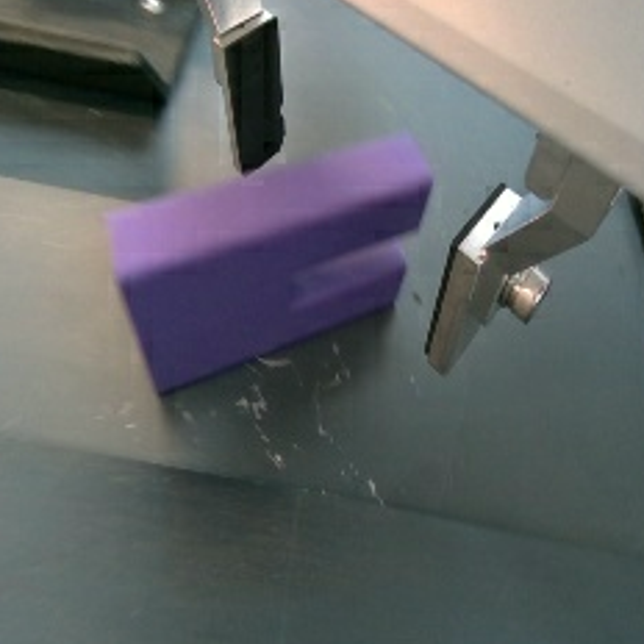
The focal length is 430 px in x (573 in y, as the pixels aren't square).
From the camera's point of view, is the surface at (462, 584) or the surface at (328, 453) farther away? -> surface at (328, 453)
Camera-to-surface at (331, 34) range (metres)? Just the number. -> 0.269
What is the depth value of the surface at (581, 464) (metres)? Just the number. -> 0.163
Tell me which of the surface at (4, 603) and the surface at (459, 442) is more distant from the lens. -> surface at (459, 442)
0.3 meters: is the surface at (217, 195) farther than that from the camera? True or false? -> False.
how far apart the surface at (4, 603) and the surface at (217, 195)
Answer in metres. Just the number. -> 0.089
